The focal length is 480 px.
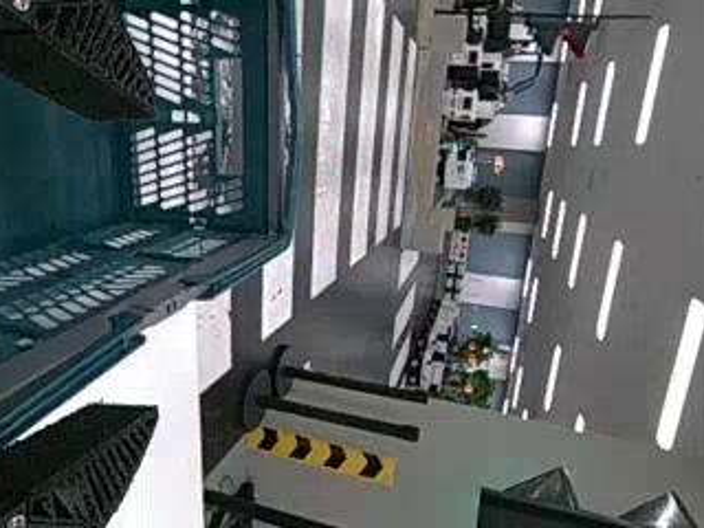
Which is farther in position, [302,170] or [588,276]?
[588,276]

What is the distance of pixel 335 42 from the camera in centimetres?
302.9

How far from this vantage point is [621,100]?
6723 millimetres

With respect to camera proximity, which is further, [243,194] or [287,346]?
[287,346]

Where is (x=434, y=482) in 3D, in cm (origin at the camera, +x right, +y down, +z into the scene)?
(40.1, 106.8, 233.2)

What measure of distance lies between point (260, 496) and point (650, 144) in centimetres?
526.8

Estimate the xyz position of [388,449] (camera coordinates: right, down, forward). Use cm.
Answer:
(19.2, 98.9, 254.1)

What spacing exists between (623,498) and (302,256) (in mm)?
2114

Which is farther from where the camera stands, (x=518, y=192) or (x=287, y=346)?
(x=518, y=192)

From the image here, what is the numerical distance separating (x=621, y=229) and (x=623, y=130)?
4.731 feet

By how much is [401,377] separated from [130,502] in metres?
8.44

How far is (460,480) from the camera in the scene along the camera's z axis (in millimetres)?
2345

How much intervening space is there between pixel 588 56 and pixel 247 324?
9.79 m

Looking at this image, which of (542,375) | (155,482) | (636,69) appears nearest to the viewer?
(155,482)

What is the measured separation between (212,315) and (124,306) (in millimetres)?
1872

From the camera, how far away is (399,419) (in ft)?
9.48

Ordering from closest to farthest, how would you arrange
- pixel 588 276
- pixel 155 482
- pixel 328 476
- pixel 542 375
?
pixel 155 482 < pixel 328 476 < pixel 588 276 < pixel 542 375

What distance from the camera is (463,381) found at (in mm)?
10282

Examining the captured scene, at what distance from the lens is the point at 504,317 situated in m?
14.55

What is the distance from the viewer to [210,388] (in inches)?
82.56

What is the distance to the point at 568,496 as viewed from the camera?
64.36 inches

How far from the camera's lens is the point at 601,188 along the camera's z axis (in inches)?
281.86

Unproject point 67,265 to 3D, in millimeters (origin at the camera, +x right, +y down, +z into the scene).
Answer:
(-184, 1, 302)
